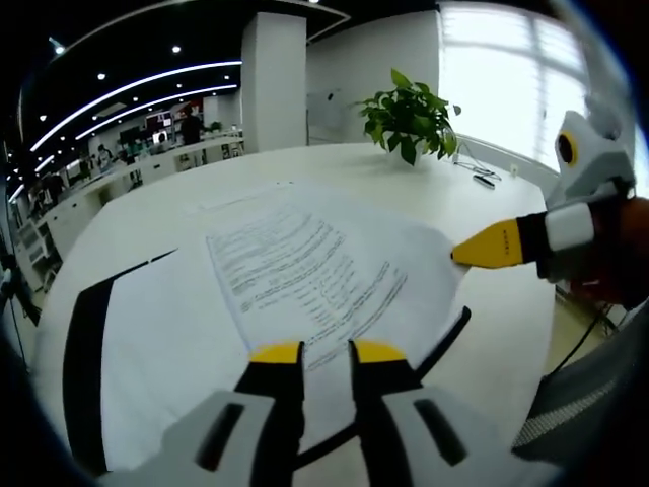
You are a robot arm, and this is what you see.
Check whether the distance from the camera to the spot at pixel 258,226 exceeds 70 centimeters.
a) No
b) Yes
a
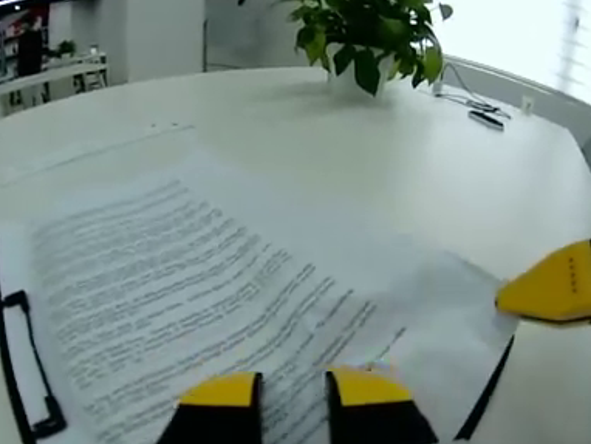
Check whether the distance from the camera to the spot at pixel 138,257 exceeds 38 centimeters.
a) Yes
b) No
b
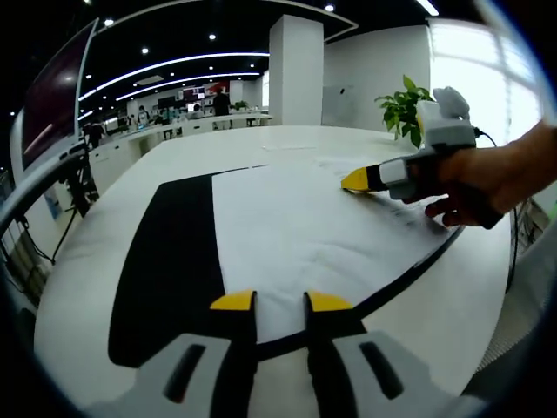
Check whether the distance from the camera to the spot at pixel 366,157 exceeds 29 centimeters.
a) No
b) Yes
b
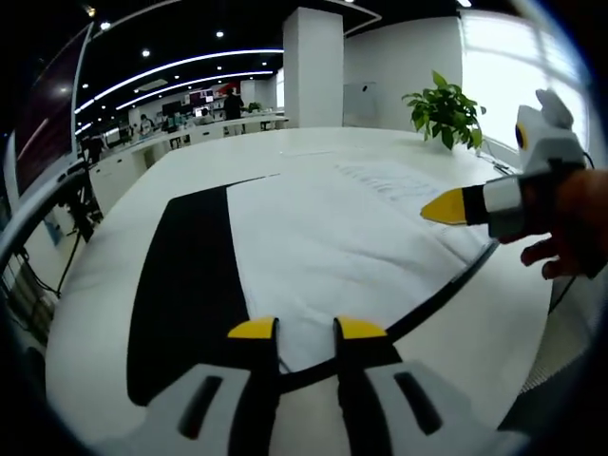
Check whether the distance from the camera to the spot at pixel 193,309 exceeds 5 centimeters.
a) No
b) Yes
b
